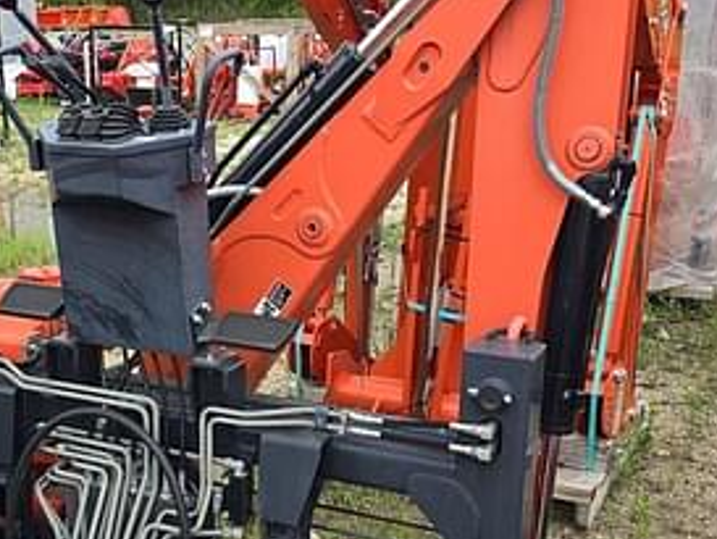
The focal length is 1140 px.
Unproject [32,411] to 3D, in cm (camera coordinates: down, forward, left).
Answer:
(37, 291, 86)

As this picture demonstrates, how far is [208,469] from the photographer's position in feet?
9.03

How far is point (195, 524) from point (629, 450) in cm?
262

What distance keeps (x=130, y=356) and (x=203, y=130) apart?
2.20ft

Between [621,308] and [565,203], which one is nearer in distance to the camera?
[565,203]

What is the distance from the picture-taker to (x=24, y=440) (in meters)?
2.93

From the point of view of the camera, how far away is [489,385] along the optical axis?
8.19ft

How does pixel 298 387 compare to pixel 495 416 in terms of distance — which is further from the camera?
pixel 298 387

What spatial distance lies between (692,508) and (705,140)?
9.72ft

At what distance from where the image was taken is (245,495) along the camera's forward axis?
310 cm

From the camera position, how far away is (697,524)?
14.4ft

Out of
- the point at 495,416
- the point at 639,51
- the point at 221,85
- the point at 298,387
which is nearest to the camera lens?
the point at 495,416

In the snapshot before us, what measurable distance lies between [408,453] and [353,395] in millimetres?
1198

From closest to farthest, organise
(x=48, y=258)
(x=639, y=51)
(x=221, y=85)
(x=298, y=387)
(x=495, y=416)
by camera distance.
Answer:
1. (x=495, y=416)
2. (x=221, y=85)
3. (x=639, y=51)
4. (x=298, y=387)
5. (x=48, y=258)

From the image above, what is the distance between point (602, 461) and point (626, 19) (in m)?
2.35

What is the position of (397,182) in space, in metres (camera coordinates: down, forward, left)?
(-0.22, 3.05, -0.10)

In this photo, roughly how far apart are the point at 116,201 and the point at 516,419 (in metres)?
1.03

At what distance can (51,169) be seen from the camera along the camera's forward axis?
2.66 m

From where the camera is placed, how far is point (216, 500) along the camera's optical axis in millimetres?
2902

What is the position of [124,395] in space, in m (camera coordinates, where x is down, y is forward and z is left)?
(0.32, 2.81, 0.59)

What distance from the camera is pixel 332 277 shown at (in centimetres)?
310

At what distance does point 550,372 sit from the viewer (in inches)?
111
